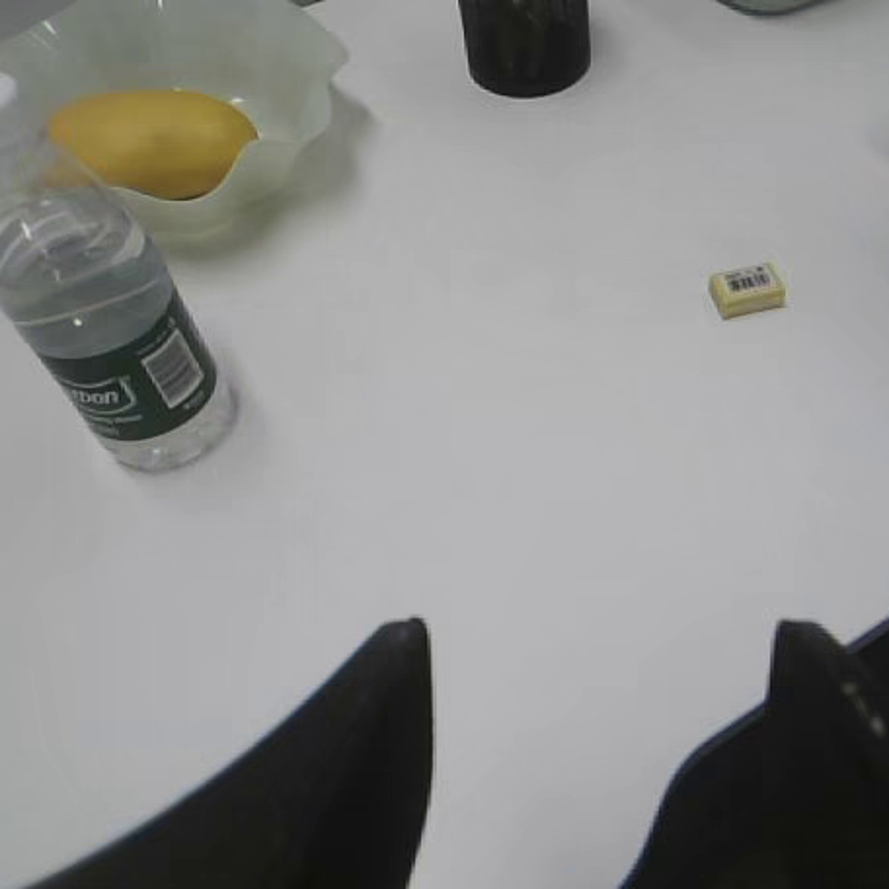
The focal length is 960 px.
If you reflected this image in a mirror held along its bottom edge, would the reflection show the yellow eraser to the left or right of the bottle at (75, 271)?
right
After turning the image 90 degrees clockwise, is the yellow eraser above or below the bottle at (75, 271)?
below
